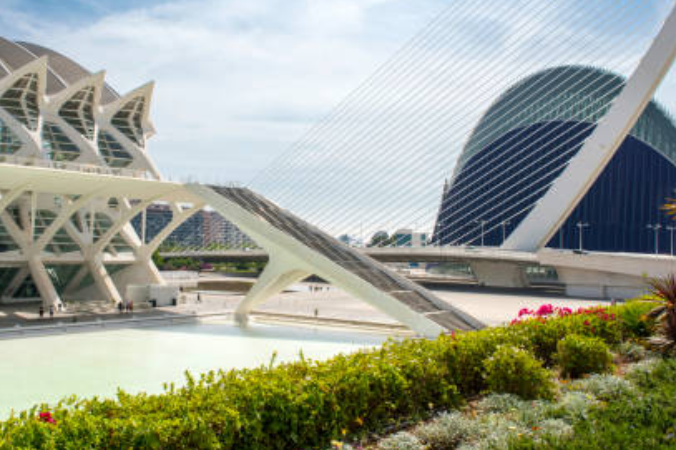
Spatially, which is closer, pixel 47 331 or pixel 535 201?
pixel 47 331

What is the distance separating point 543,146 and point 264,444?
124ft

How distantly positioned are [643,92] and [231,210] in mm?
21696

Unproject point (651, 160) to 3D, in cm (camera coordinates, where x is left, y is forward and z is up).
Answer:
(-2940, 6563, 619)

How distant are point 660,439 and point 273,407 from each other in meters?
3.46

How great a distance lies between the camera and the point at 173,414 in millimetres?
6177

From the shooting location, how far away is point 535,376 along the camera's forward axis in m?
9.17

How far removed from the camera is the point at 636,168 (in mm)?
65590

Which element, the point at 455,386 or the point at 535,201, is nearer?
the point at 455,386

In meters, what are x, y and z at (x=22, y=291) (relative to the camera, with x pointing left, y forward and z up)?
(16.89, 34.90, -3.57)

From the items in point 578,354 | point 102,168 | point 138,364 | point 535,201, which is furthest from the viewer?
point 535,201

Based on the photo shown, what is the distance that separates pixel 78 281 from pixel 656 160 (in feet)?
177

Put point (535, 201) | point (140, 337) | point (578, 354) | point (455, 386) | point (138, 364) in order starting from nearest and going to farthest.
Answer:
point (455, 386) < point (578, 354) < point (138, 364) < point (140, 337) < point (535, 201)

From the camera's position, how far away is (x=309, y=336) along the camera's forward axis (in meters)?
23.2

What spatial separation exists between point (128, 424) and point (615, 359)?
32.6ft

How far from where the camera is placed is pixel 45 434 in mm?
5099

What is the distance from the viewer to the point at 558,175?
129 ft

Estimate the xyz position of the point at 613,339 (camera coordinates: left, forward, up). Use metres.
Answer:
(-5.28, 13.57, -2.19)

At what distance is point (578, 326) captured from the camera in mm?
12741

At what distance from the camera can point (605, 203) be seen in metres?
65.5

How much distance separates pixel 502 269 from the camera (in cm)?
4734

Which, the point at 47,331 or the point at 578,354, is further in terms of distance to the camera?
the point at 47,331

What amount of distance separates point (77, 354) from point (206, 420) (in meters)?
13.6
